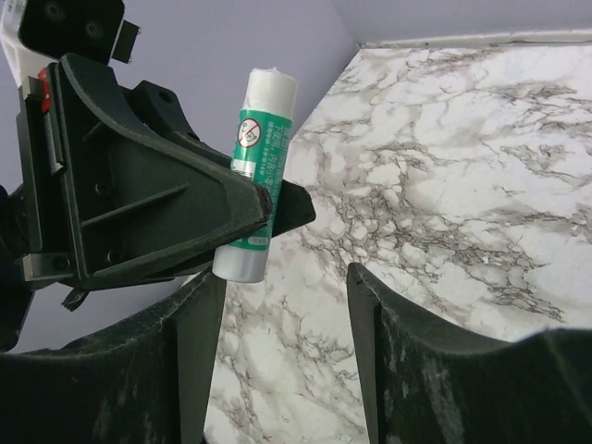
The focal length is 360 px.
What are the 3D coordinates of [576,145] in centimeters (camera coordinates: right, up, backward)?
(30.6, 8.7, -39.5)

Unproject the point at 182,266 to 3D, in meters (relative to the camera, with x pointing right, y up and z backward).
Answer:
(-0.050, -0.018, -0.156)

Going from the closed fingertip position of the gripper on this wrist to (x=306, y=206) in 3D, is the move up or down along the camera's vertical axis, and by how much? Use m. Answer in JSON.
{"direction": "up", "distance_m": 0.026}

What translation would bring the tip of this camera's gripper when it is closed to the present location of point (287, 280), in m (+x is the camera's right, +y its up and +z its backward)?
(-0.012, -0.066, -0.408)

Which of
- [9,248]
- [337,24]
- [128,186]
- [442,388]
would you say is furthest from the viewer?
[337,24]

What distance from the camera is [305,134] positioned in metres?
0.724

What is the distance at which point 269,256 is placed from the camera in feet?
1.996

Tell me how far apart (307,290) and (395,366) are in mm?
453

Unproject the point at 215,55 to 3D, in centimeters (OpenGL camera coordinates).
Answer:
(-15.1, 30.5, -65.1)

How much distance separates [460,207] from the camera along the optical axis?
443mm

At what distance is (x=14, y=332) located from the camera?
224 mm

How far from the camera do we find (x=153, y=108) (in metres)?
0.175

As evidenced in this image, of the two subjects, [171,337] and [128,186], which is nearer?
[171,337]

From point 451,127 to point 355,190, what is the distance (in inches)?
6.41

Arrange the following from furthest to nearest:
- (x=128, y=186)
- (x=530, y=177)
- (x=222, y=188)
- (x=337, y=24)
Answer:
(x=337, y=24), (x=530, y=177), (x=128, y=186), (x=222, y=188)

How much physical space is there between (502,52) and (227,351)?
609mm

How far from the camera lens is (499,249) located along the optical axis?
39.0 cm

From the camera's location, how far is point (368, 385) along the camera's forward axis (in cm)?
10.8

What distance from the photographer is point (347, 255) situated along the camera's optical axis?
512 millimetres

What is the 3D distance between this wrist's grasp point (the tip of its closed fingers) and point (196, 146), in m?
0.067

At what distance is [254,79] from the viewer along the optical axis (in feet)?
0.407

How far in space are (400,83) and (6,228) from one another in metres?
0.603

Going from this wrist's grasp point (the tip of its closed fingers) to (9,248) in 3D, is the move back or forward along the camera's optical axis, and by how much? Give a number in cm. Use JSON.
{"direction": "forward", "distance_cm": 3.9}

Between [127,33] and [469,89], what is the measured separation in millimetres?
486

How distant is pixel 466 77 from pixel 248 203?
54.8 centimetres

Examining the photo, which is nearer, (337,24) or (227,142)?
(227,142)
